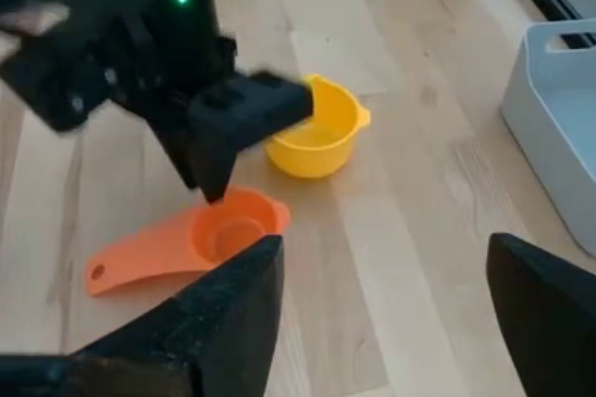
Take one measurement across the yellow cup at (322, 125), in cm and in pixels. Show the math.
Physical size ≈ 7.9 cm
Edges: (293, 175), (344, 89)
Size in pixels = sqrt((344 - 293)^2 + (175 - 89)^2) = 100 px
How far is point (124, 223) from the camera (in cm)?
35.0
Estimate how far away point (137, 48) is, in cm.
24.4
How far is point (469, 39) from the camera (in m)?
0.53
